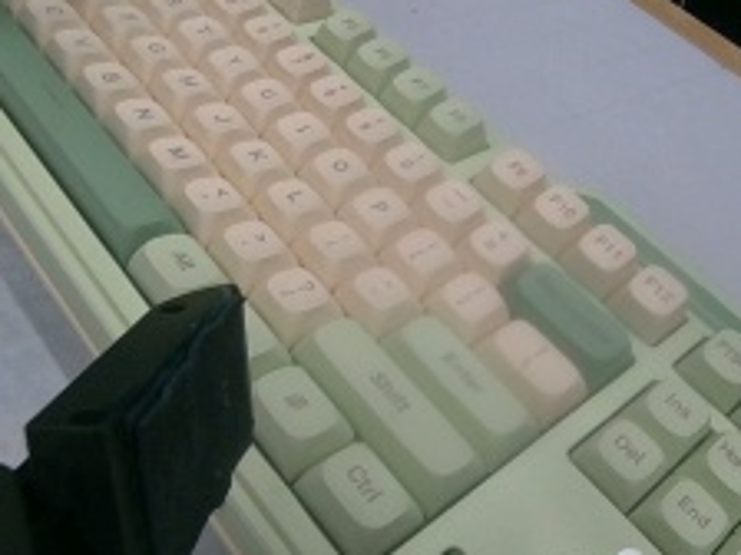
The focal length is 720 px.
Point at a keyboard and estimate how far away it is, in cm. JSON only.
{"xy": [517, 530], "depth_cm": 15.5}
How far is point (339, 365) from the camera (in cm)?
16.3
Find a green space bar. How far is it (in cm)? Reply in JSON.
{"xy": [117, 199], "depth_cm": 17.9}
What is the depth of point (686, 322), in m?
0.207
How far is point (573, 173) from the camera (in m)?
0.302
